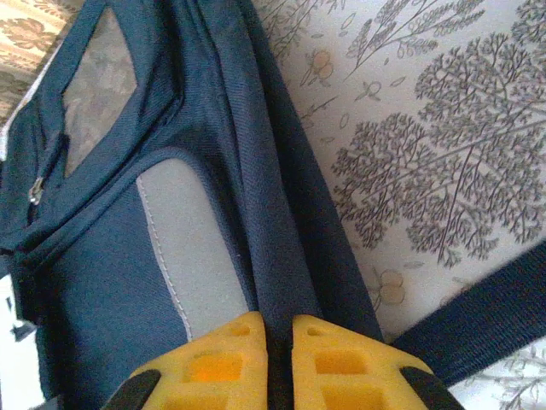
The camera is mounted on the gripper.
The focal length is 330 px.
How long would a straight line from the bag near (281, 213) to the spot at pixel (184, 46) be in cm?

15.8 centimetres

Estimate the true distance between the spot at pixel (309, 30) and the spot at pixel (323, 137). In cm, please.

6.2 centimetres

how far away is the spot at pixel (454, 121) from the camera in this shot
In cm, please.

13.2 centimetres

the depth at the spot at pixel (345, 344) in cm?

7.1 centimetres

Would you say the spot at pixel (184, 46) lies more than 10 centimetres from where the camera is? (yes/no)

yes

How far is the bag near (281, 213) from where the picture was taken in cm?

11.3 centimetres

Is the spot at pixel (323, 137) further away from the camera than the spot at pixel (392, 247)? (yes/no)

yes

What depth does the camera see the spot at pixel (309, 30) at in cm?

18.0 centimetres

